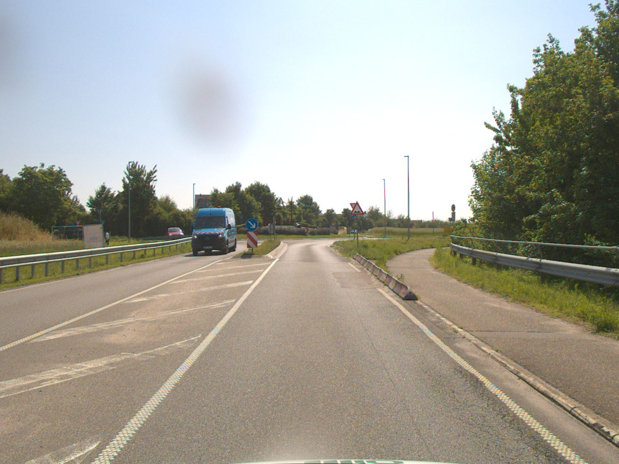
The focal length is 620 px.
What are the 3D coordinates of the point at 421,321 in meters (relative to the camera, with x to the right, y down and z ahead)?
(1.82, 1.39, 10.14)

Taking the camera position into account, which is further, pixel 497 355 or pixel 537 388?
pixel 497 355

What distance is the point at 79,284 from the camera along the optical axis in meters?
17.5

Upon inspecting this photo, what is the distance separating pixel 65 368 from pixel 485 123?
21243 millimetres

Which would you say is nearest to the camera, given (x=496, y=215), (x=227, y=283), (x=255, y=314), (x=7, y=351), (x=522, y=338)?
(x=7, y=351)

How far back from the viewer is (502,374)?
651cm

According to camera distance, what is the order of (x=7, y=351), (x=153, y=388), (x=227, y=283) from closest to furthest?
(x=153, y=388), (x=7, y=351), (x=227, y=283)

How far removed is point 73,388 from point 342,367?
2785mm

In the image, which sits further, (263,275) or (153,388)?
(263,275)

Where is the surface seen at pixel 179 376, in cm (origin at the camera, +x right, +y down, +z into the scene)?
(-133, 141, 644)

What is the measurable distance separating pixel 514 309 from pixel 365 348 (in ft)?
16.0

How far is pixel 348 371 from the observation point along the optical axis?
6.75 meters

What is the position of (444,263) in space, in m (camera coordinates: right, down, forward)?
(5.35, 1.18, 24.64)

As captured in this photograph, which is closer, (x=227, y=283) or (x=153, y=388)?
(x=153, y=388)

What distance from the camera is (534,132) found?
1990 centimetres

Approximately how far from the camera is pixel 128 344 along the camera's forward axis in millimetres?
8163

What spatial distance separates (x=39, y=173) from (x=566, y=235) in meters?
62.0

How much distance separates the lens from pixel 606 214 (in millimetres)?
15852

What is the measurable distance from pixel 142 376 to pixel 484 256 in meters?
16.0

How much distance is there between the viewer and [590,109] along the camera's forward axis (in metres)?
14.7

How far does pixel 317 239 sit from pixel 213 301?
5427cm

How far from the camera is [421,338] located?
28.4ft

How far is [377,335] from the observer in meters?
8.91
